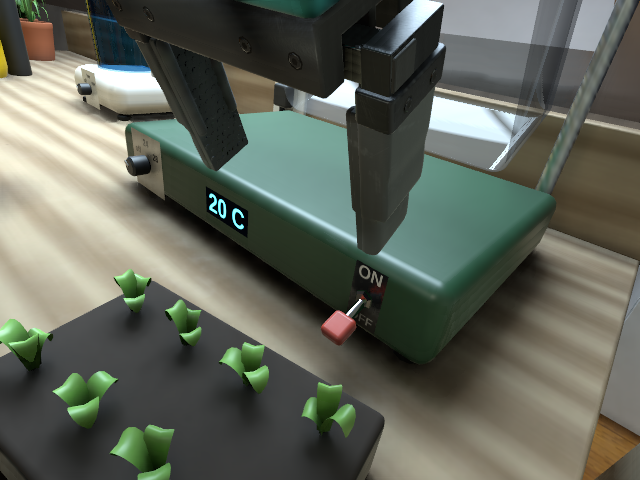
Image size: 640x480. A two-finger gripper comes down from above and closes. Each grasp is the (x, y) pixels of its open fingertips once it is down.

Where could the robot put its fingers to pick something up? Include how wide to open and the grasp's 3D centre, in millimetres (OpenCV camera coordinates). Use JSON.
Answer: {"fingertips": [[302, 459], [348, 396]], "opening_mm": 35, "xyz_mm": [3, 76, 153]}

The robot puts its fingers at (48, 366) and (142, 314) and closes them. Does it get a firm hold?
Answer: No

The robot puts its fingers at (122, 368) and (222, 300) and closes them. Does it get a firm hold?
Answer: Yes

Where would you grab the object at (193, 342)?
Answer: [[154, 355], [216, 317]]

